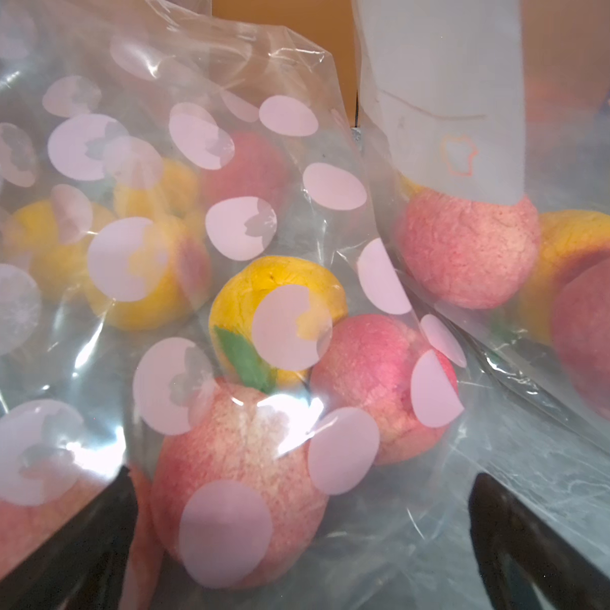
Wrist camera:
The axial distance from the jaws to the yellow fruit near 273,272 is 5 cm.
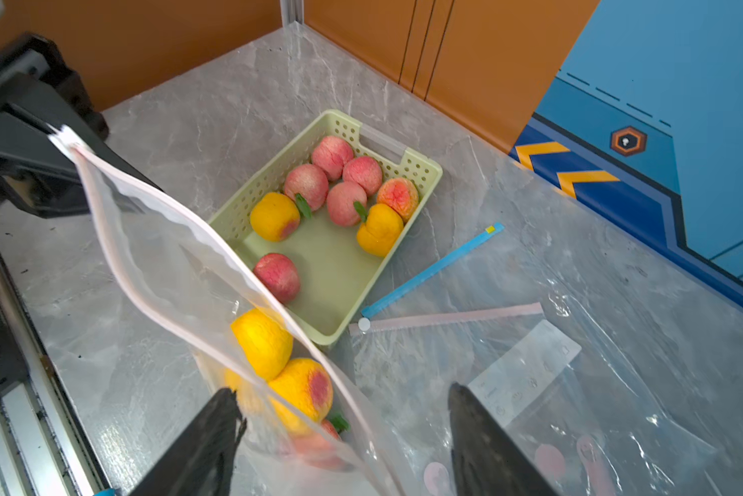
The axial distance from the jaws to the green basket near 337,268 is 34 cm.
